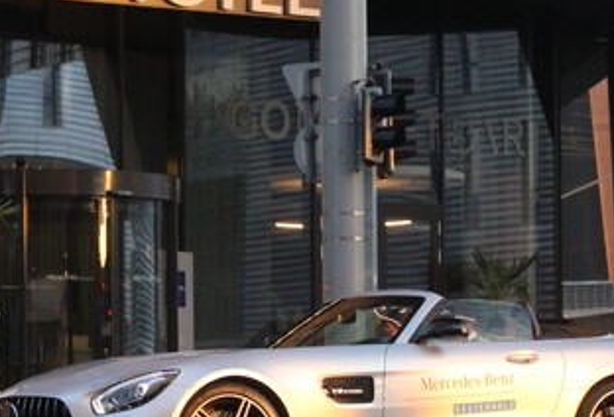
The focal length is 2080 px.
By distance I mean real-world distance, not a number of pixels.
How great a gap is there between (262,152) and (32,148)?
147 inches

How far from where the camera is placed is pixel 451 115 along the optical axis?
95.4 feet

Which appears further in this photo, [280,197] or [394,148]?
[280,197]

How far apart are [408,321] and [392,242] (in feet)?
48.9

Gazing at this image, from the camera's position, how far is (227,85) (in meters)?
27.7

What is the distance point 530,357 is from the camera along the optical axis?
1386cm

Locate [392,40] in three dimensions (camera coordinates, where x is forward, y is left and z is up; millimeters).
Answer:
(28942, -1191, 2340)

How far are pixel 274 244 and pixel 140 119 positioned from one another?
8.55ft

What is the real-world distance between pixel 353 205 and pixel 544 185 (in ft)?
39.0

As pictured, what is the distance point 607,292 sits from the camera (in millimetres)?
30050

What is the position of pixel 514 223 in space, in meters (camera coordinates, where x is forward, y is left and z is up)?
(29.43, -2.94, -0.21)

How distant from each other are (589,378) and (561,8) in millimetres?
16122

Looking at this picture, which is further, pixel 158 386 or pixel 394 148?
pixel 394 148

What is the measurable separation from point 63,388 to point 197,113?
14640 millimetres

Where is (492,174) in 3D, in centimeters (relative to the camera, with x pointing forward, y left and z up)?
(2934, -263, 49)

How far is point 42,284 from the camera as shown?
24.2 m

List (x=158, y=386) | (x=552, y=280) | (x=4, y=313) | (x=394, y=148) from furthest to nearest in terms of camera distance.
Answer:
1. (x=552, y=280)
2. (x=4, y=313)
3. (x=394, y=148)
4. (x=158, y=386)

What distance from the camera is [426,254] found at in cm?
2884

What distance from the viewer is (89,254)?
2415 cm

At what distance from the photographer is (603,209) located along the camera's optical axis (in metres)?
30.3

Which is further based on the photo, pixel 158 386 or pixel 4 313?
pixel 4 313

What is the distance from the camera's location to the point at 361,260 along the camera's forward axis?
59.3 ft

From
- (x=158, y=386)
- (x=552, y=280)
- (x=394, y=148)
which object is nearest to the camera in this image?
(x=158, y=386)
